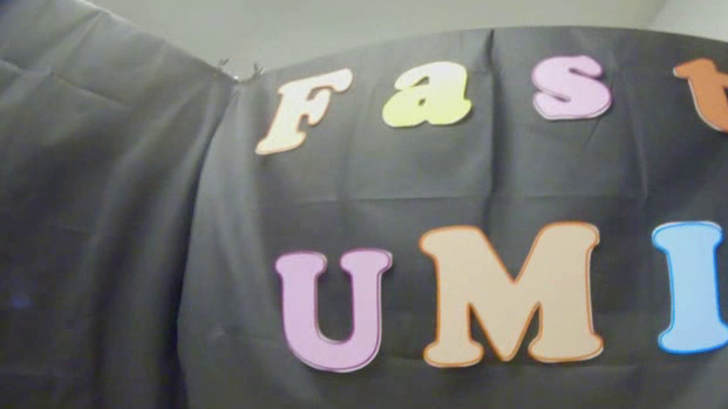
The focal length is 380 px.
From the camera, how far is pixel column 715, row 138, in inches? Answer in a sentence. Along the camera's viewing axis, pixel column 715, row 138 is 23.6 inches out.
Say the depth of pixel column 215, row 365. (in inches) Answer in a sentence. The range from the camera to pixel column 215, row 365 is 34.7 inches.
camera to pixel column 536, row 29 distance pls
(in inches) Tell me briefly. Pixel column 536, row 29 is at a depth of 37.4 inches.
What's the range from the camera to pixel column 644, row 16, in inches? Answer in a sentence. Pixel column 644, row 16 has a depth from the camera of 64.7 inches.
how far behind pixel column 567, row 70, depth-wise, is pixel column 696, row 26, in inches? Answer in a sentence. Subtracting the depth of pixel column 567, row 70 from that of pixel column 696, row 26 gives 12.3 inches.
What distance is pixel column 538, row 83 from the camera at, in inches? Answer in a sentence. From the look of it, pixel column 538, row 83 is 33.2 inches from the camera.
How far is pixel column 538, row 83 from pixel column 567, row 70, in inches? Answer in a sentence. The 3D distance between pixel column 538, row 83 and pixel column 567, row 70 comes to 3.8 inches.
